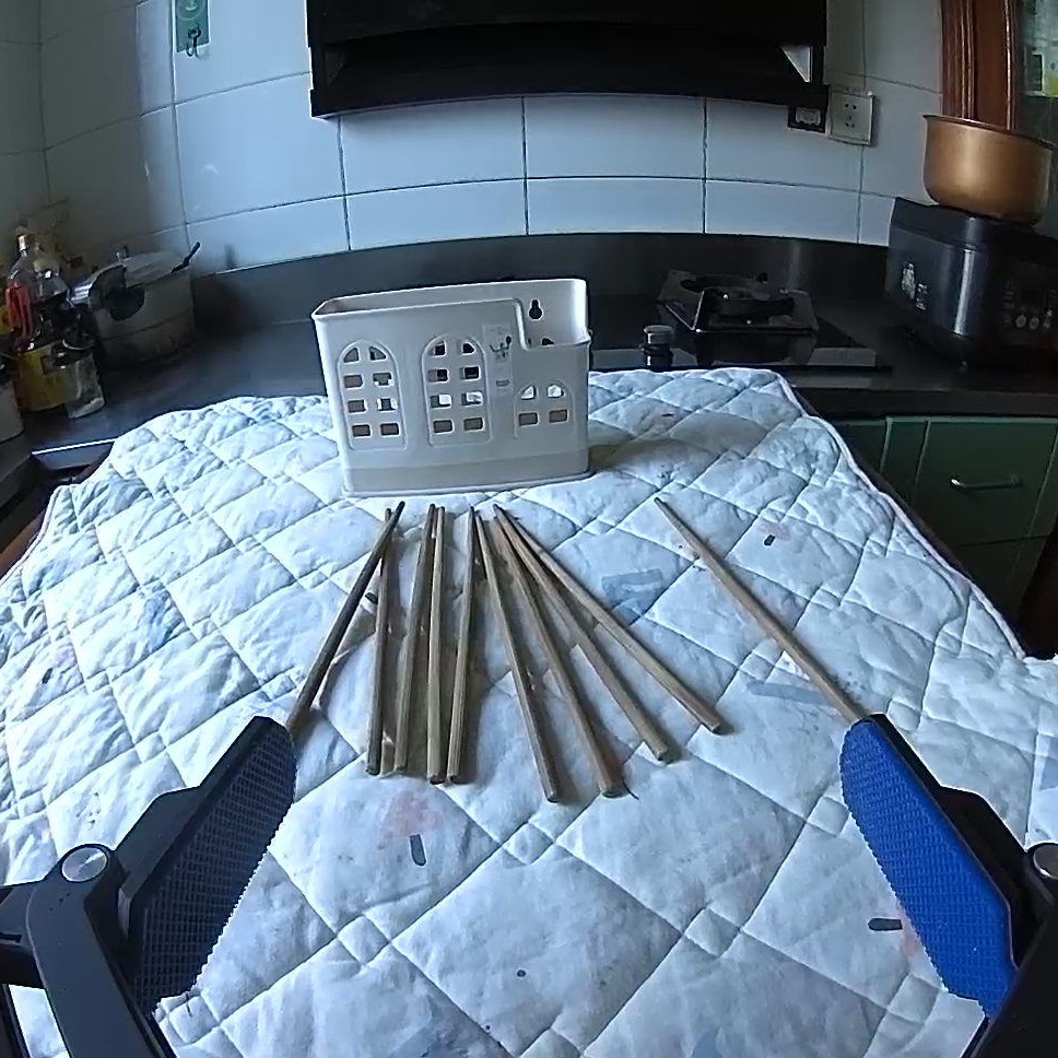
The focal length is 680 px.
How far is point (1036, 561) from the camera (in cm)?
92.7
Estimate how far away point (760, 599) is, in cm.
37.5
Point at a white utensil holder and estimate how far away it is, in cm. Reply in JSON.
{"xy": [463, 384], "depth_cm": 45.6}
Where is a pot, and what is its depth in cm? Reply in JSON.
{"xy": [979, 167], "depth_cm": 72.7}
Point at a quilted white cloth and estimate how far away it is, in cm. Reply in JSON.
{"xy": [676, 991], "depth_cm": 18.8}
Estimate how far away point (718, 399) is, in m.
0.642
